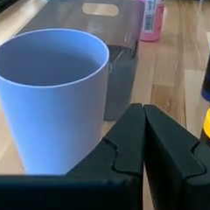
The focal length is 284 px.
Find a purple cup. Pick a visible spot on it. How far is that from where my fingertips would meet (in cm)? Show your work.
Where the fingertips would meet: pixel (144, 122), depth ~ 11.0 cm
Purple cup: pixel (51, 102), depth ~ 16.4 cm
Forward = object depth - fingertip depth = 16.4 - 11.0 = 5.4 cm
Right of the fingertips ~ -4.9 cm
Down from the fingertips ~ -0.2 cm
Straight-line distance = sqrt(forward**2 + right**2 + down**2) = sqrt(5.4**2 + (-4.9)**2 + (-0.2)**2) = 7.3 cm
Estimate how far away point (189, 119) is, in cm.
32.8
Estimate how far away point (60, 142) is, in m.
0.18
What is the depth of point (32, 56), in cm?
21.3
